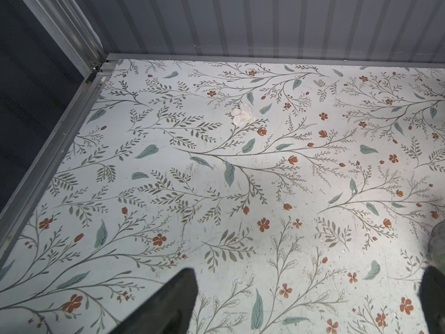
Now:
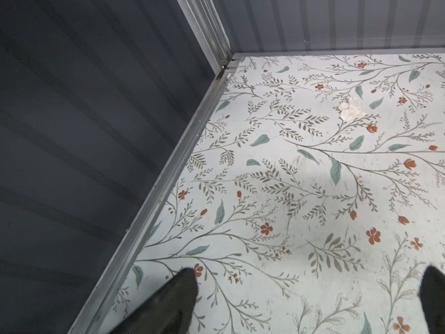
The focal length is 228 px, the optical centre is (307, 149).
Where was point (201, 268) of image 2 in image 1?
[80, 298]
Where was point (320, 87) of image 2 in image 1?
[212, 94]
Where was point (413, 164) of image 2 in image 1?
[295, 160]
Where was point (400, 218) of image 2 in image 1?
[285, 205]
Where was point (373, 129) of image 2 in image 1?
[263, 132]
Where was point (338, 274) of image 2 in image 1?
[233, 263]
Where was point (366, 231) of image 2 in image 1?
[257, 222]
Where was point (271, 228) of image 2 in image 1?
[164, 238]
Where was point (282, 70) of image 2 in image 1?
[170, 75]
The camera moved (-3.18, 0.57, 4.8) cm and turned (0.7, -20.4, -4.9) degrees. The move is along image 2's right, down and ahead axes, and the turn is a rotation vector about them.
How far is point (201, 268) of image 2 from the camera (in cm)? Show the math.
Same point in image 1: (80, 298)
Lens distortion: small, but non-square pixels can throw off triangulation
Depth ≈ 26.6 cm
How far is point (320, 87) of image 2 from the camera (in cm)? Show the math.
Same point in image 1: (212, 94)
Lens distortion: small
Corrected for the turn = (212, 94) rotated by (-0.7, 20.4, 4.9) degrees = (303, 97)
Parallax in x = 303 - 320 = -17 px
Pixels from centre = 303 - 307 = -4 px
Depth = (focal length * move right - pixels from centre * move ahead) / parallax = (228 * (-3.18) - (-4) * 4.8) / (-17) = (-725.04 - (-19.2)) / (-17) = -705.84 / (-17) = 41.5 cm
